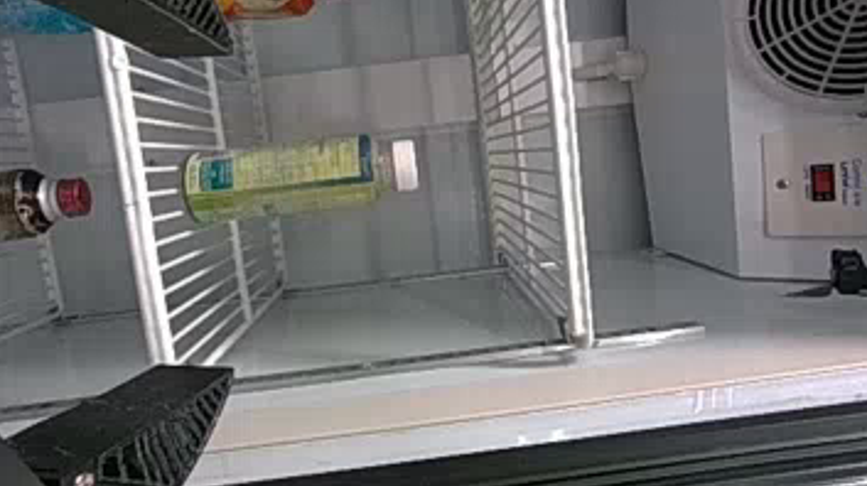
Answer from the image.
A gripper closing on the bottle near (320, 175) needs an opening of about 5.5 centimetres.
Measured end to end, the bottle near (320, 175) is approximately 17.3 centimetres.
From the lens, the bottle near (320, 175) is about 40.1 centimetres away.
